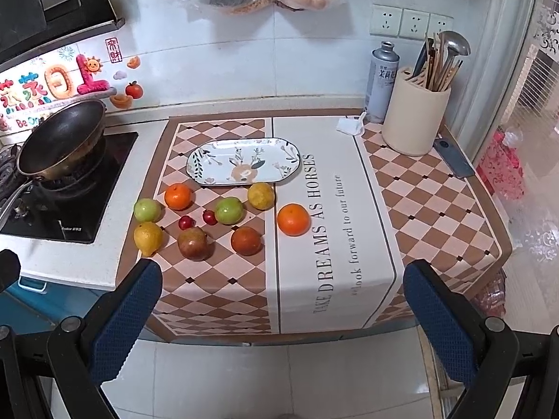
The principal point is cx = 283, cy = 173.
How is the smartphone positioned relative to the camera? Give its x, y, z in inches, where the axes are x right, y up, z backward. -> [19.4, 2.3, -28.7]
